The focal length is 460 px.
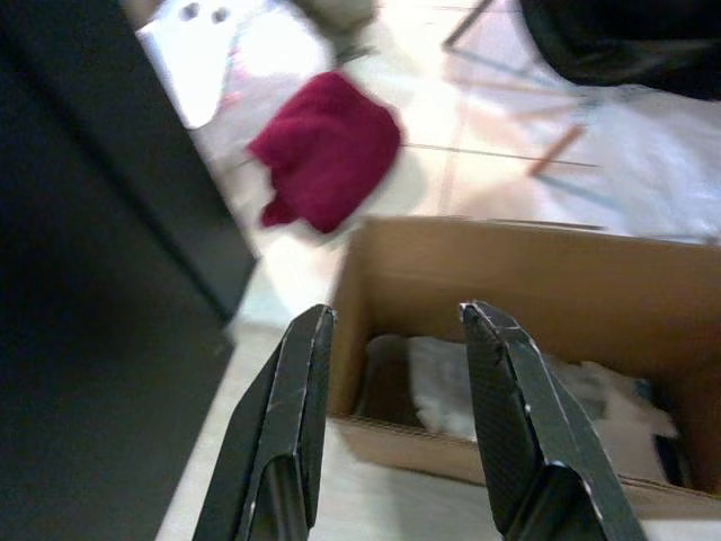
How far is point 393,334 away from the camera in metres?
0.737

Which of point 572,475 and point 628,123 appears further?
point 628,123

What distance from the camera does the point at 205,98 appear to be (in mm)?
933

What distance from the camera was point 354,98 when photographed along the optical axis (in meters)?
0.939

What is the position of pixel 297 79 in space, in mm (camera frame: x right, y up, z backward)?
(-143, 396, -961)

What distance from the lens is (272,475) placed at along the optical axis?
0.068 metres

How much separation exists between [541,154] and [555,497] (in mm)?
1105

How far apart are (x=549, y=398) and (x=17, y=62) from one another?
0.490m

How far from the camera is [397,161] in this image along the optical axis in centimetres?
111.3

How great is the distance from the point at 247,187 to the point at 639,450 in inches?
33.99

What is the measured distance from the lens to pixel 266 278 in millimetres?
924

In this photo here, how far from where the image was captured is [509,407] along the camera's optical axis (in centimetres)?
7.9

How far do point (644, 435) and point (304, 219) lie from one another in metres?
0.698

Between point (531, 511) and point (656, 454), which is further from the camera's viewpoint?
point (656, 454)

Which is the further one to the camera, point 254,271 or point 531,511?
point 254,271

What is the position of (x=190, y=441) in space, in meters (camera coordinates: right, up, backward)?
(-0.292, -0.286, -0.764)

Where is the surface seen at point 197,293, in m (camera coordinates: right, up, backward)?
(-0.272, -0.039, -0.744)

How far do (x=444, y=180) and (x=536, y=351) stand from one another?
1.010m

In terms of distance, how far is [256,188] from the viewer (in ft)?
3.371

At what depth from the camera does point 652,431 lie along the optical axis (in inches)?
24.89

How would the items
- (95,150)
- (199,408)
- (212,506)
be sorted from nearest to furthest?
(212,506) < (95,150) < (199,408)

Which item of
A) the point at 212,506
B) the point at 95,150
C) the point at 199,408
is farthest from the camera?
the point at 199,408

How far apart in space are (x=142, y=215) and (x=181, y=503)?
0.471 m
